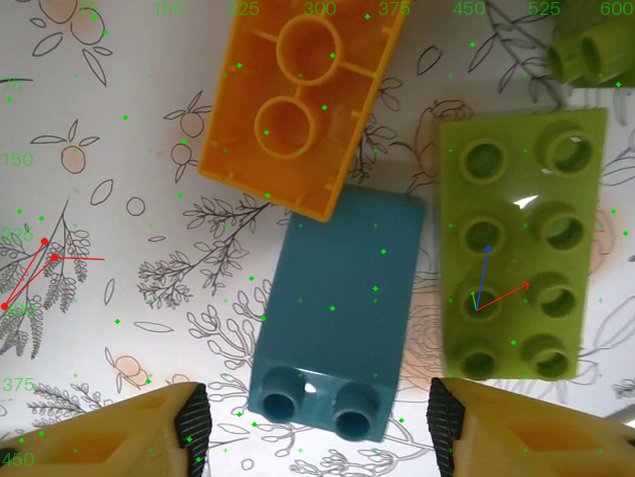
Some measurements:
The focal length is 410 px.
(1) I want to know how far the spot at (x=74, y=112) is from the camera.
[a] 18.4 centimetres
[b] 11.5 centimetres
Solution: [b]
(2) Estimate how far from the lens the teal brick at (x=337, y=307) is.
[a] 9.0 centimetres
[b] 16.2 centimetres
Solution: [a]
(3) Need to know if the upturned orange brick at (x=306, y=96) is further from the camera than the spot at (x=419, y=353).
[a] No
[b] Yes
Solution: [a]
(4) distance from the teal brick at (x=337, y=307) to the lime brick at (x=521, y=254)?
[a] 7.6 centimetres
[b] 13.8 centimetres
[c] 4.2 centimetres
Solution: [c]
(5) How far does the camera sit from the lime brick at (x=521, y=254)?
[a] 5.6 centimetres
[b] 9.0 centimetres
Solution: [b]
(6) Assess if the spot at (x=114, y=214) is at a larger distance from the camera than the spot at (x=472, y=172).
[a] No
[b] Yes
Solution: [b]
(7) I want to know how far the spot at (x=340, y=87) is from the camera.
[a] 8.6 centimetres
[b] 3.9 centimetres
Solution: [a]
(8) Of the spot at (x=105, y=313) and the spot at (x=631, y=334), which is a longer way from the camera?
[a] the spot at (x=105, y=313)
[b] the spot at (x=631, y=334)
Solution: [a]
